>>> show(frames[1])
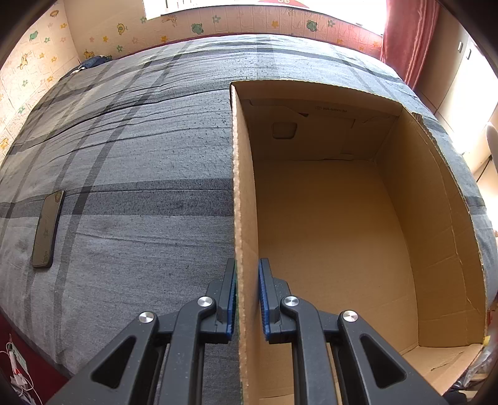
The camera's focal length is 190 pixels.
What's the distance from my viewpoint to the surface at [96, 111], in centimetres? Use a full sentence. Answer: The estimated depth of the surface at [96, 111] from the camera is 35.9 cm.
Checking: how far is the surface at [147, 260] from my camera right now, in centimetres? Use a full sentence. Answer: The distance between the lens and the surface at [147, 260] is 18.8 cm.
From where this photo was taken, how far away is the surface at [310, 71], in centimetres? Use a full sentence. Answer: The surface at [310, 71] sits 40.9 cm from the camera.
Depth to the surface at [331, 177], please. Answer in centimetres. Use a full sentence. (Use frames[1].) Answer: The distance between the camera and the surface at [331, 177] comes out to 23.5 cm.
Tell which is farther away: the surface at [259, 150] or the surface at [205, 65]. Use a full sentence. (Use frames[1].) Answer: Measured from the camera, the farther of the surface at [259, 150] and the surface at [205, 65] is the surface at [205, 65].
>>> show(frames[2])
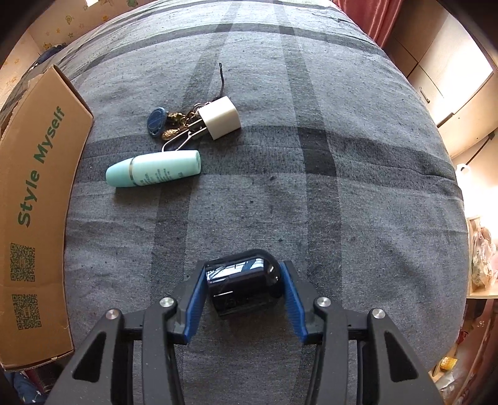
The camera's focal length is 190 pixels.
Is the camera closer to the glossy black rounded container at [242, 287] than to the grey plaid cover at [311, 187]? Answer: yes
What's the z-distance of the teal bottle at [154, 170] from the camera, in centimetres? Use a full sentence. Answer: The photo places the teal bottle at [154, 170] at a depth of 13.3 cm.
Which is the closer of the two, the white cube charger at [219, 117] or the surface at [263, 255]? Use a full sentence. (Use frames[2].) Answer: Looking at the white cube charger at [219, 117] and the surface at [263, 255], what sits nearer the lens is the surface at [263, 255].
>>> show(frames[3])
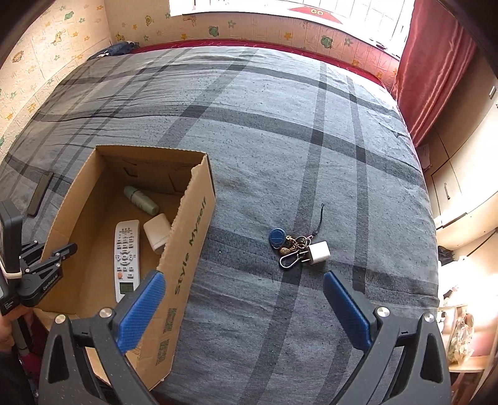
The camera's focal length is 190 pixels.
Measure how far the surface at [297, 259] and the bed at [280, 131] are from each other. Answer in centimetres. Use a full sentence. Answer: The distance separating the surface at [297, 259] and the bed at [280, 131] is roughly 28.5 cm.
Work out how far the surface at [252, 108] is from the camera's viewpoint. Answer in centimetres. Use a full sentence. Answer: Looking through the camera, the surface at [252, 108] is about 43.4 cm away.
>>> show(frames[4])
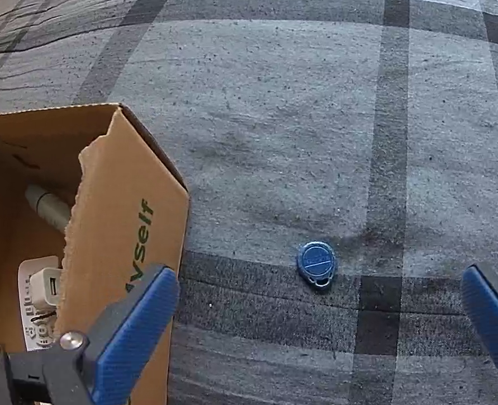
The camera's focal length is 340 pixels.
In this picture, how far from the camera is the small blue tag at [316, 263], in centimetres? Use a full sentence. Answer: The small blue tag at [316, 263] appears at a camera distance of 22.9 cm.
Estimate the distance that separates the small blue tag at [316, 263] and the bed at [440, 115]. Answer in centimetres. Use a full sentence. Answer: From the small blue tag at [316, 263] to the bed at [440, 115] it is 16.1 cm.
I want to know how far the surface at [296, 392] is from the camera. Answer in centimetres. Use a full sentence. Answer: The depth of the surface at [296, 392] is 20.2 cm.
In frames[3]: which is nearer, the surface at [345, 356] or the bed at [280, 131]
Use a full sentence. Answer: Of the two, the surface at [345, 356] and the bed at [280, 131], the one nearest the camera is the surface at [345, 356].
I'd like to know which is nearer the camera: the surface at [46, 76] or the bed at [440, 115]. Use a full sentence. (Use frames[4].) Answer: Of the surface at [46, 76] and the bed at [440, 115], the camera is closer to the bed at [440, 115].
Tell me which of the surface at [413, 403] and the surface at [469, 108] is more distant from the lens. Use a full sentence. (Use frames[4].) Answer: Of the surface at [413, 403] and the surface at [469, 108], the more distant from the viewpoint is the surface at [469, 108].
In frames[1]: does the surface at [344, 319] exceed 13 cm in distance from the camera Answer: no
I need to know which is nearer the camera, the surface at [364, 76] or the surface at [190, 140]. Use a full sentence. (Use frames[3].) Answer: From the camera's viewpoint, the closer of the surface at [364, 76] and the surface at [190, 140] is the surface at [190, 140].
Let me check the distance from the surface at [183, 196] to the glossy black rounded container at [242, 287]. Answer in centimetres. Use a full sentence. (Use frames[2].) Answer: The straight-line distance between the surface at [183, 196] and the glossy black rounded container at [242, 287] is 8.6 cm.
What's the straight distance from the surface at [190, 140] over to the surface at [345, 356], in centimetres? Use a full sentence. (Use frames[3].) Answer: The surface at [190, 140] and the surface at [345, 356] are 49.9 cm apart.
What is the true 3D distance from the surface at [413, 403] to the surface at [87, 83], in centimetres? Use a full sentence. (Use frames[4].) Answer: The straight-line distance between the surface at [413, 403] and the surface at [87, 83] is 43.2 cm.
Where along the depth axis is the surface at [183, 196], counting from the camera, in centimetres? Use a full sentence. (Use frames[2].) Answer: The distance between the camera and the surface at [183, 196] comes out to 14.5 cm.
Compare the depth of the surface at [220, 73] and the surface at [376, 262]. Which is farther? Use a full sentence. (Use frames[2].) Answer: Checking the surface at [220, 73] against the surface at [376, 262], the farther from the camera turns out to be the surface at [220, 73].
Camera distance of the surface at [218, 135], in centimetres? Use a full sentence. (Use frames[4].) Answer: As far as I can tell, the surface at [218, 135] is 28.5 cm from the camera.
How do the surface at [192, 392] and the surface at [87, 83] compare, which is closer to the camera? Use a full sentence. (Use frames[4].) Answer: Looking at the surface at [192, 392] and the surface at [87, 83], what sits nearer the lens is the surface at [192, 392].
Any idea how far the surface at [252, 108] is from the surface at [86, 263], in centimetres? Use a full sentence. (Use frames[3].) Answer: The distance from the surface at [252, 108] to the surface at [86, 263] is 51.1 cm.
